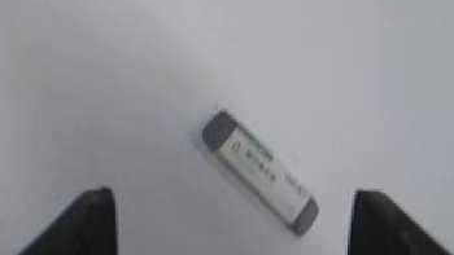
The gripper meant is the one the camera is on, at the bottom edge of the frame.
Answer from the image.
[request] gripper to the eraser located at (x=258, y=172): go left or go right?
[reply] Right.
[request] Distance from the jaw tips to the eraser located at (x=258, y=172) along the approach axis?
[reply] Around 5 inches.
